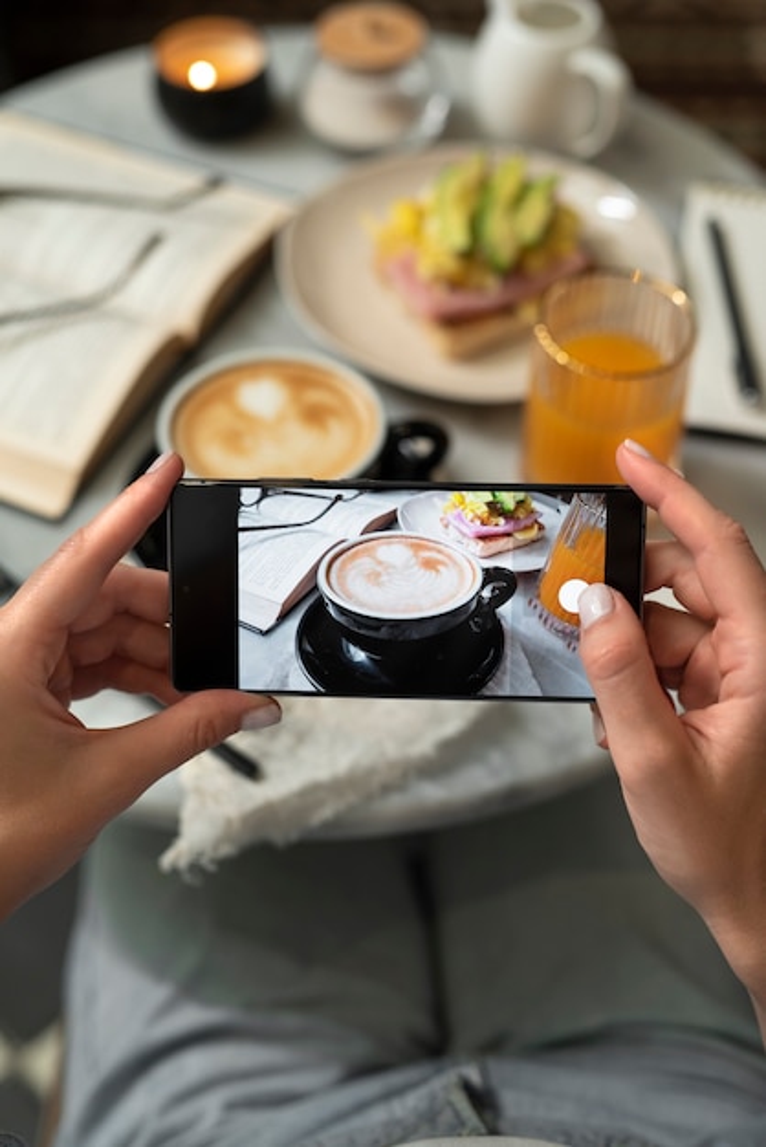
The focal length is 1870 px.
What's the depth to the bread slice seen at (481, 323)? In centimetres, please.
96.9
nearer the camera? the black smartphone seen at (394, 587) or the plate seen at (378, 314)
black smartphone
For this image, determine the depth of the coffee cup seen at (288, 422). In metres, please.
0.874
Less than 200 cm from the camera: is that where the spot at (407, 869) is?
yep
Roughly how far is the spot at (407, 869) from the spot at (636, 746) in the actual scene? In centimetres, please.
24.1
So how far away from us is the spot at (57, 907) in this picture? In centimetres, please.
107.8
